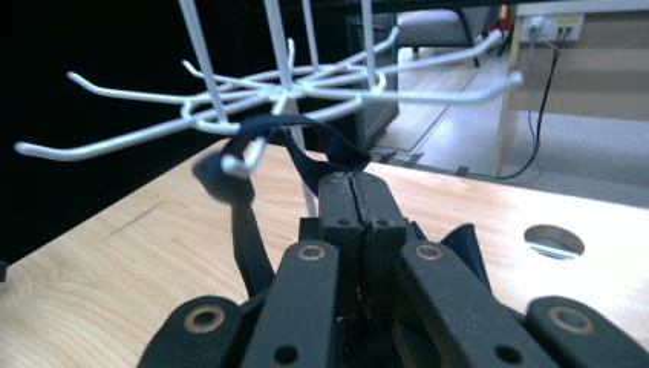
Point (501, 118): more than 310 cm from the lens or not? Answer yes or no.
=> no
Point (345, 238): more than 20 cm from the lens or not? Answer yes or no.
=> no
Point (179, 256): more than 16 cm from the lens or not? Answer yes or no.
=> yes
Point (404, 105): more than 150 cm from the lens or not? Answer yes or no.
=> yes
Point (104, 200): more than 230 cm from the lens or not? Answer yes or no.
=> no
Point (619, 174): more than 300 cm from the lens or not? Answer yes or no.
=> no
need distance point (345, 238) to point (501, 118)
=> 149.9 cm
